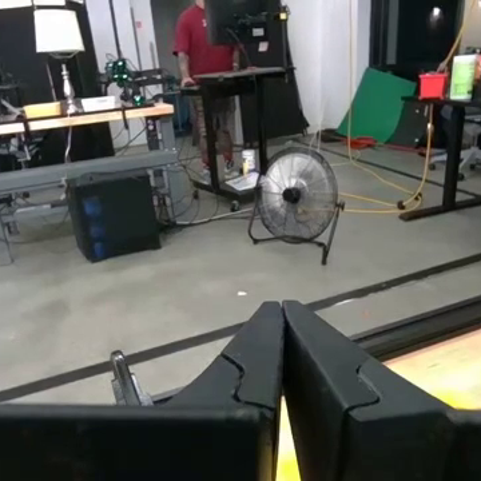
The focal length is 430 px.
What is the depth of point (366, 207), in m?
3.01
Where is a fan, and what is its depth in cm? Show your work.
Pixel: (297, 205)
Endpoints: (286, 240), (313, 151)
Span in the image = √((313 - 286)² + (240 - 151)²) = 93 px
Physical span ≈ 50.6 cm
Distance = focal length · physical span / span in the image = 430 · 50.6 / 93 = 234.0 cm
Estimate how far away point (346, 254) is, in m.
2.38
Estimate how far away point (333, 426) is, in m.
0.06
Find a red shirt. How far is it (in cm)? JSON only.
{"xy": [211, 58], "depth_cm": 309.8}
